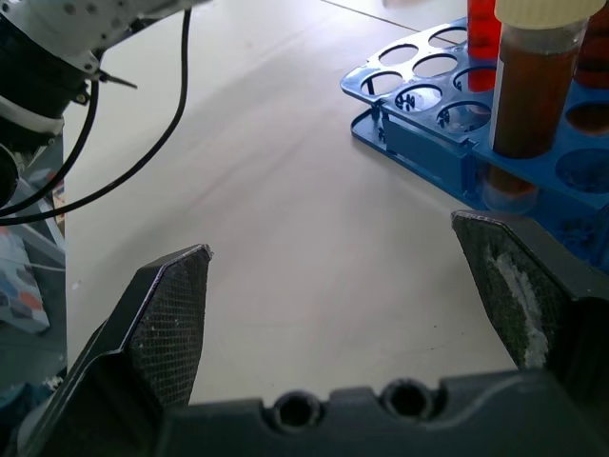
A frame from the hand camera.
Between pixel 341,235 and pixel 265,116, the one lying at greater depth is pixel 265,116.
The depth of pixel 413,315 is 0.19 metres.
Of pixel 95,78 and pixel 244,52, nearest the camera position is pixel 95,78.
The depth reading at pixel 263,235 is 0.26 metres.
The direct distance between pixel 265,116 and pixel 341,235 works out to 0.17 metres.
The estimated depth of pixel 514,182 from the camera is 0.18 metres.
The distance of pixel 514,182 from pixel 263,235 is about 0.15 metres.
